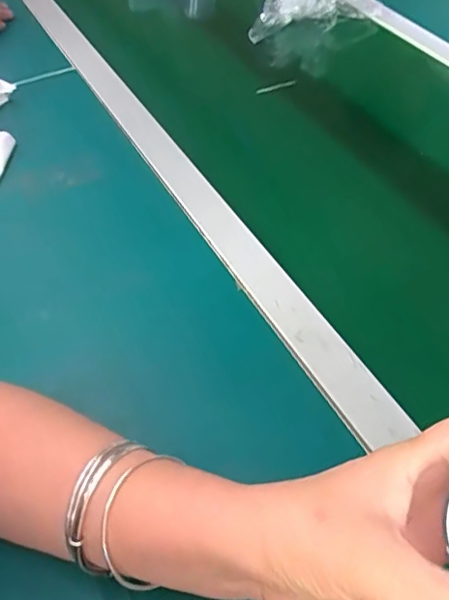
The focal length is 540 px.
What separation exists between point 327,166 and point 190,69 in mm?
336

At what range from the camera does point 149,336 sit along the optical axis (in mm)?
574

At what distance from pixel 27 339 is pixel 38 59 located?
38.9cm

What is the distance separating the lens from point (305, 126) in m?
0.95

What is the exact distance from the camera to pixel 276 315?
457 millimetres

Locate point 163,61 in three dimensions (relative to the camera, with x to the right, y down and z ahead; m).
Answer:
(-0.124, -0.480, 1.056)

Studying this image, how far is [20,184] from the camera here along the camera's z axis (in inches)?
21.64

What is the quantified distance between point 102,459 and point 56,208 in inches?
12.72

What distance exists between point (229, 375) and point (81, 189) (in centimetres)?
24.9

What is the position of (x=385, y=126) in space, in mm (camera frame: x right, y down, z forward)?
(308, -332, 1004)

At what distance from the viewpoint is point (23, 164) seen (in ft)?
1.87

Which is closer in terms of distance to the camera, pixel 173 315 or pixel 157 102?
pixel 173 315

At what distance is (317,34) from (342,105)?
16.4 cm

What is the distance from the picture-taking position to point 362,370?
429mm

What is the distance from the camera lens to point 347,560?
21.3 cm

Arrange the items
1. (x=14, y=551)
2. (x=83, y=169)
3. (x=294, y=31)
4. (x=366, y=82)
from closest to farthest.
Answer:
(x=14, y=551) → (x=83, y=169) → (x=294, y=31) → (x=366, y=82)

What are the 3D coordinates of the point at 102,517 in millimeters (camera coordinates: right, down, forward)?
(-59, 105, 272)

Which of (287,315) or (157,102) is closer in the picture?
(287,315)

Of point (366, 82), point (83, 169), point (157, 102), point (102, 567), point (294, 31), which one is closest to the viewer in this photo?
point (102, 567)

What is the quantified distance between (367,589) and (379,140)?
95.6cm

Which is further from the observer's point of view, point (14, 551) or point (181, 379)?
point (181, 379)

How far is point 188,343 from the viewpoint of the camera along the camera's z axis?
1.906 feet

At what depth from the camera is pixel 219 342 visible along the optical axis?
579 millimetres
